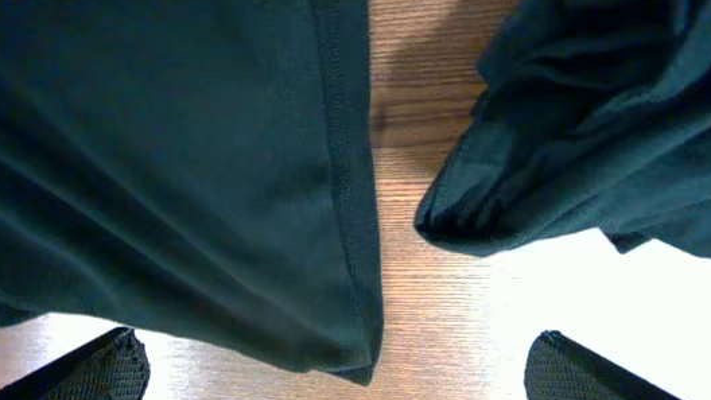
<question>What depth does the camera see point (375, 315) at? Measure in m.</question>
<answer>Approximately 0.245 m.</answer>
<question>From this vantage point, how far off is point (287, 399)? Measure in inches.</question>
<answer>Approximately 11.0 in.</answer>
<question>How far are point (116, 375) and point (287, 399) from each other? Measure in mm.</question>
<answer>Approximately 217 mm.</answer>
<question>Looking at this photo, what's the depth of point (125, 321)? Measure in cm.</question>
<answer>Approximately 26.7 cm.</answer>
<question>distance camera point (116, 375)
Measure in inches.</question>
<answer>Approximately 3.3 in.</answer>
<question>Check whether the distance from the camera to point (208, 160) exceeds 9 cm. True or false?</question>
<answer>True.</answer>
